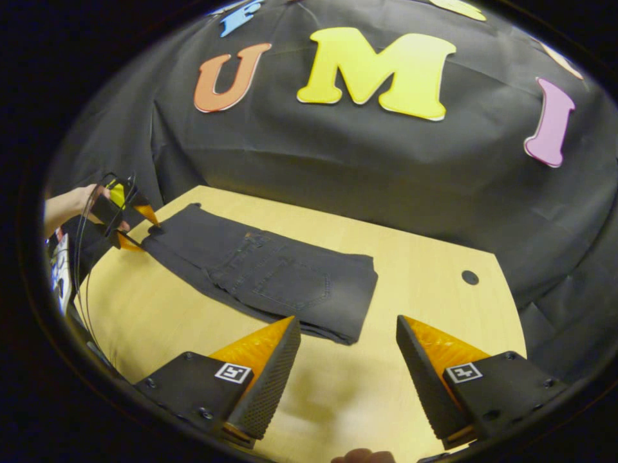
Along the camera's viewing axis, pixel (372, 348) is 0.283 m out.
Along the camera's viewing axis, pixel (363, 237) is 0.530 m out.
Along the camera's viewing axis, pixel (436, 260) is 0.454 m out.
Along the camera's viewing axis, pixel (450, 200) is 0.443 m out.
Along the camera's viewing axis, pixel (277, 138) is 0.545 m out.
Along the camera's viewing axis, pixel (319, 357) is 0.274 m out.
